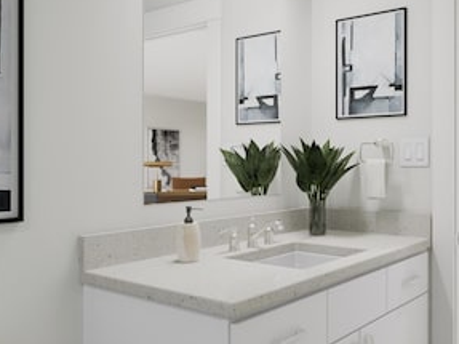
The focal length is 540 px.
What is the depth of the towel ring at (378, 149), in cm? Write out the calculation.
Opposite edges: (358, 150), (393, 151)
Real size ≈ 16.0 cm
Size in pixels = √((393 - 358)² + (151 - 150)²) = 35 px
Depth = focal length × real size / size in pixels = 540 × 16.0 / 35 = 246.9 cm
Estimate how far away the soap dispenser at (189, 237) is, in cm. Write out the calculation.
Opposite edges: (192, 206), (187, 263)
Real size ≈ 18.4 cm
Size in pixels = √((192 - 187)² + (263 - 206)²) = 57 px
Depth = focal length × real size / size in pixels = 540 × 18.4 / 57 = 174.3 cm
